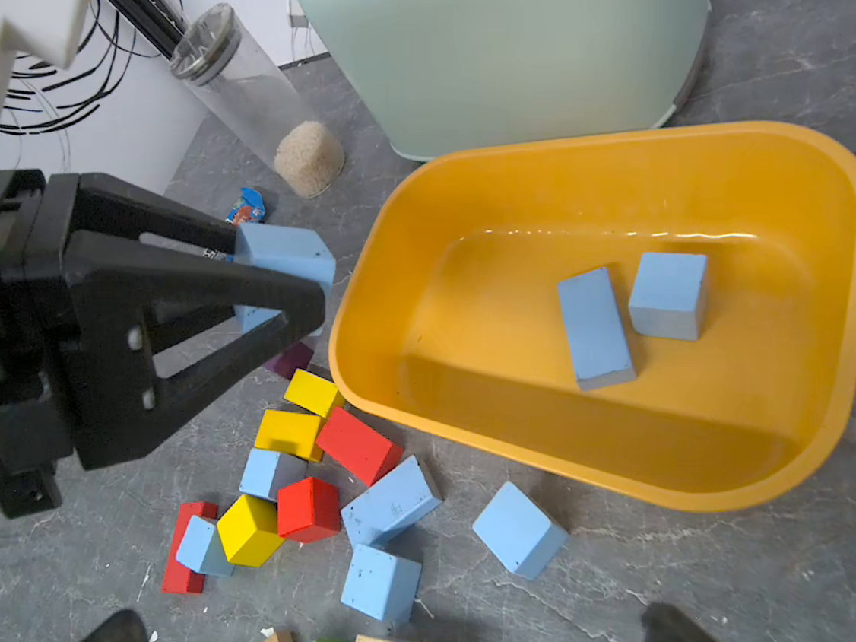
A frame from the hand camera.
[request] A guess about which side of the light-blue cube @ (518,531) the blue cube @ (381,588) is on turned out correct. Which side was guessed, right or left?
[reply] left
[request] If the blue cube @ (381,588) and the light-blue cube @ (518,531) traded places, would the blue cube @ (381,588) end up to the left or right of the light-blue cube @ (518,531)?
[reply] right
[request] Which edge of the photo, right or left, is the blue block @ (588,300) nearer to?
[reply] right
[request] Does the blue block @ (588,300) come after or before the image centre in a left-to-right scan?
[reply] after
